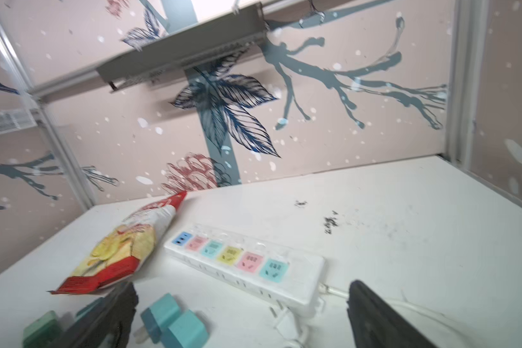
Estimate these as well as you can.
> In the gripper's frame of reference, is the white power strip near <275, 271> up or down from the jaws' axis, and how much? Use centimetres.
down by 17
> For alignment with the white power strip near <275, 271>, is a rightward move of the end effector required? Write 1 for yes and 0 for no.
1
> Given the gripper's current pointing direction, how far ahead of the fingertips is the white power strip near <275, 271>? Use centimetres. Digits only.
15
